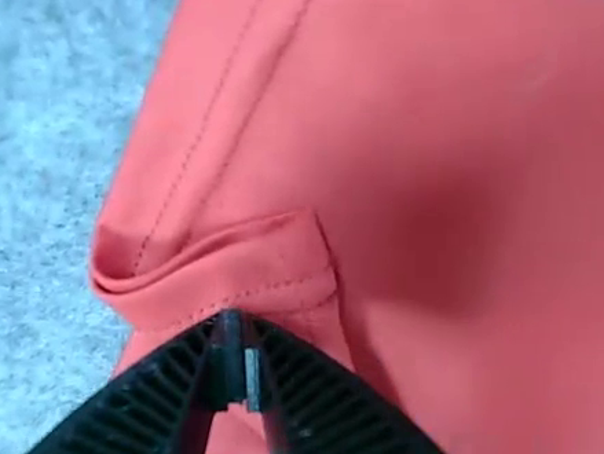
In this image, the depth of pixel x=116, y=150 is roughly 124 millimetres.
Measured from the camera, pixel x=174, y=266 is 126 millimetres away.
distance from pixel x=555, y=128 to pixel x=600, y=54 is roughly 14 millimetres
